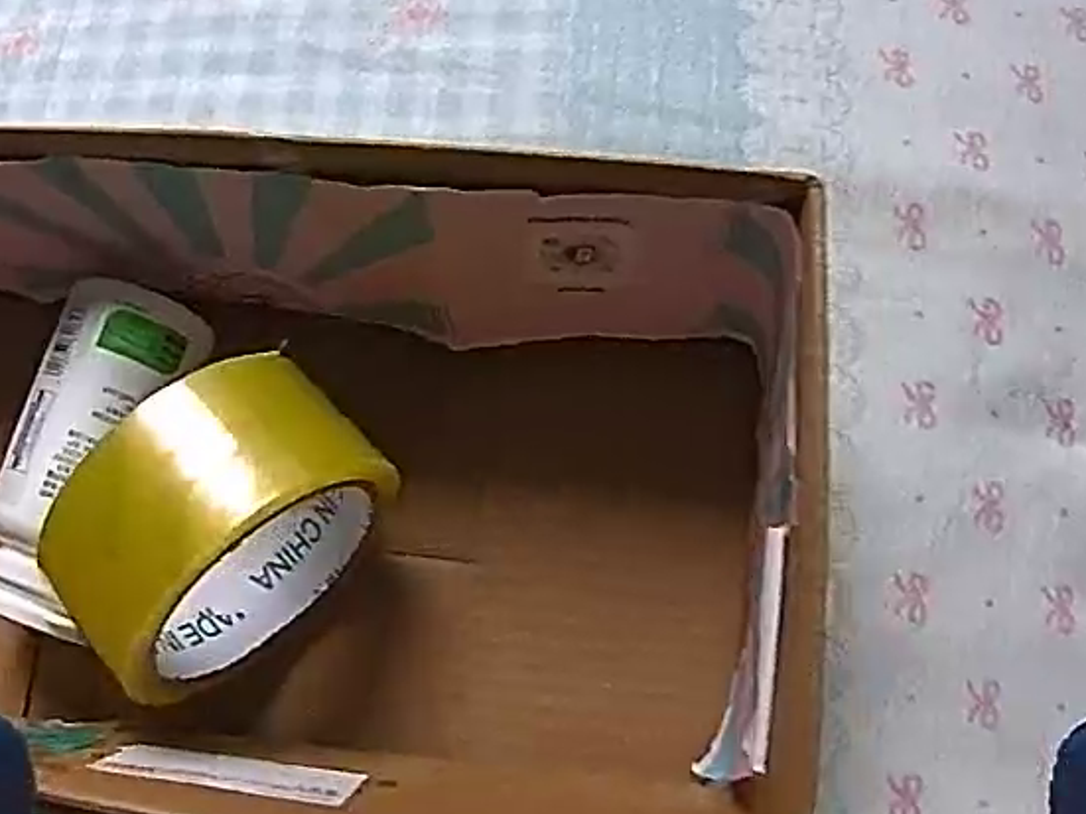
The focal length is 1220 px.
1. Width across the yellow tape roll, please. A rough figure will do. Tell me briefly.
Measured across, the yellow tape roll comes to 3 in.
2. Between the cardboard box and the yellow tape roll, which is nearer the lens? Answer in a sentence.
Weighing the yellow tape roll against the cardboard box for camera distance, the nearer is the yellow tape roll.
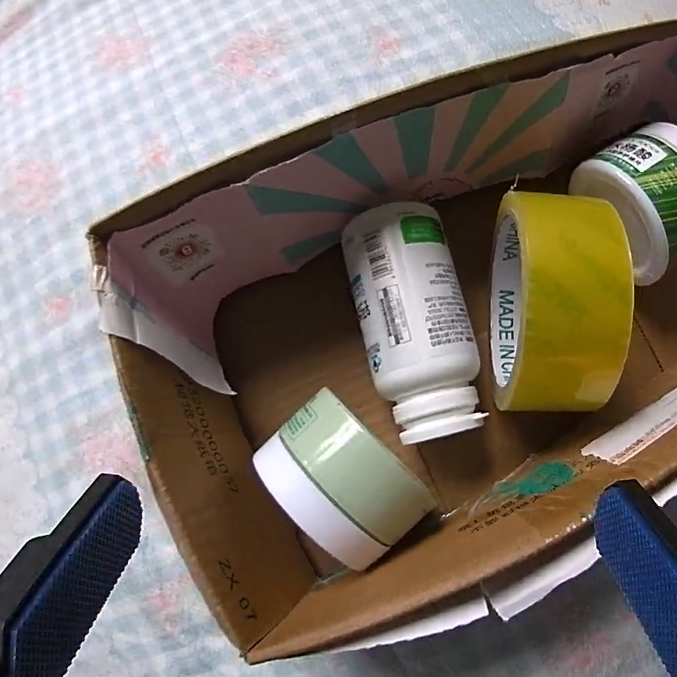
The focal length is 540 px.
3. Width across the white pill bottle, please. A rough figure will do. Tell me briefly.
Measured across, the white pill bottle comes to 2 in.
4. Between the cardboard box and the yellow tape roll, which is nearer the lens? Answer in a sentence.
Weighing the yellow tape roll against the cardboard box for camera distance, the nearer is the yellow tape roll.
